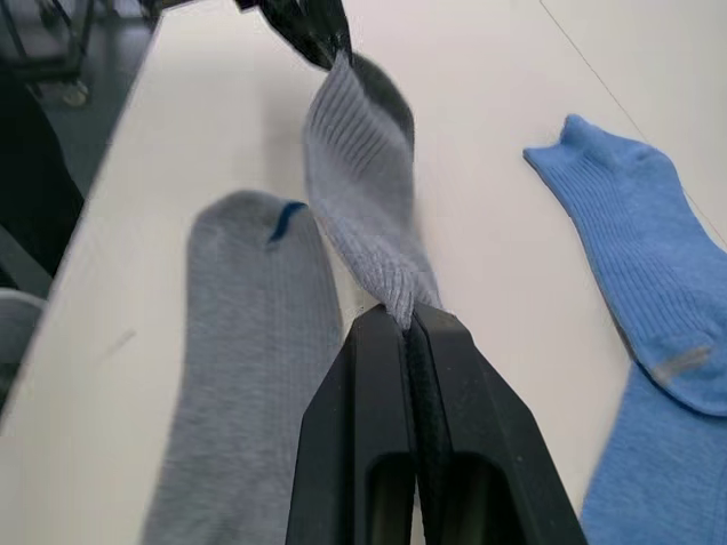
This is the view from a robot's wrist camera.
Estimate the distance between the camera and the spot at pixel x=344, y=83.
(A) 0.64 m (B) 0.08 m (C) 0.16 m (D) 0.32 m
C
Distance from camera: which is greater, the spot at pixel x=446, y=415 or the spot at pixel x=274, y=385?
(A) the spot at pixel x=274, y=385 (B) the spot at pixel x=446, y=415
A
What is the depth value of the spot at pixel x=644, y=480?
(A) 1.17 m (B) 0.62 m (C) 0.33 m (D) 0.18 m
D
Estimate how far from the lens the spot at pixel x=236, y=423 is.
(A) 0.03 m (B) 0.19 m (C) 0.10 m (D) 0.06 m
B
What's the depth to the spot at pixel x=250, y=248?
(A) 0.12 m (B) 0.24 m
B
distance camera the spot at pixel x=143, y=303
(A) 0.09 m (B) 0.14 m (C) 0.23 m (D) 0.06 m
C
